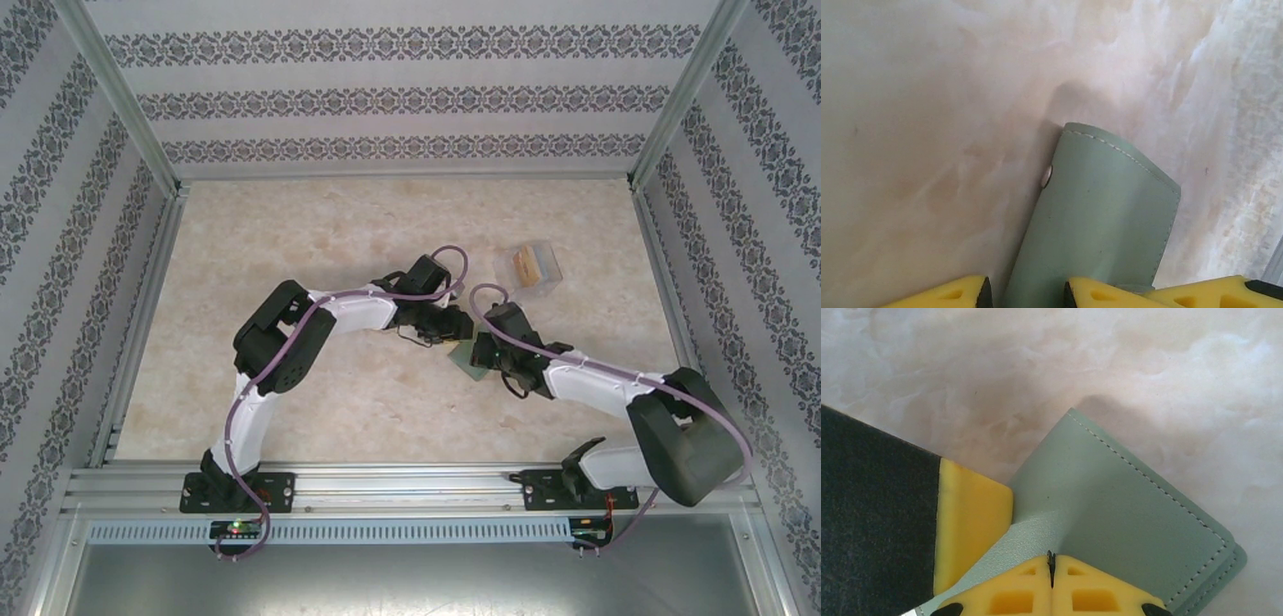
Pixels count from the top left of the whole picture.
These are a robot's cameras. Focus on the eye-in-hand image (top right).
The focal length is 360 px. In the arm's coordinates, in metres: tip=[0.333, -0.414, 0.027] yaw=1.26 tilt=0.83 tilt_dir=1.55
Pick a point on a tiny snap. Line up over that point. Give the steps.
Tiny snap: at (1047, 178)
Where the gripper would land: (1027, 293)
Error right in the image ≈ 0.012 m
Error up in the image ≈ 0.028 m
Image right, in the arm's axes = (cos(yaw), sin(yaw)) = (cos(1.26), sin(1.26)) = (0.306, 0.952)
Image up, in the arm's axes = (-sin(yaw), cos(yaw)) = (-0.952, 0.306)
Move = error right · image right + error up · image up = 0.012 · (0.306, 0.952) + 0.028 · (-0.952, 0.306) = (-0.023, 0.020) m
Target = tip + move = (0.333, -0.414) + (-0.023, 0.020) = (0.310, -0.394) m
Length of the move = √((-0.023)² + 0.020²) = 0.030 m
Lined up to begin with (within 0.02 m)? 0.030 ≥ 0.02, so no
